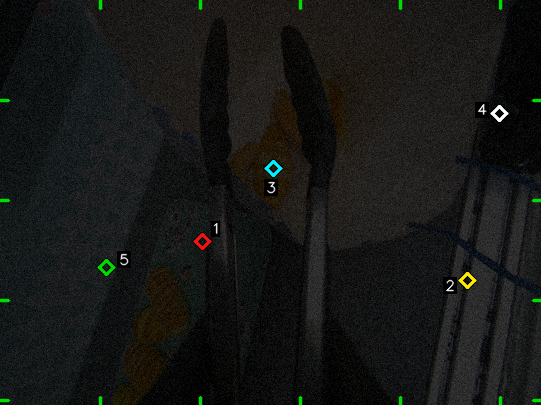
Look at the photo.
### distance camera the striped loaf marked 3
14.8 in

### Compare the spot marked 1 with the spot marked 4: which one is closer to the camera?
the spot marked 4

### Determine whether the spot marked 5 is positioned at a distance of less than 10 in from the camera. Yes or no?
no

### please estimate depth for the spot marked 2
11.7 in

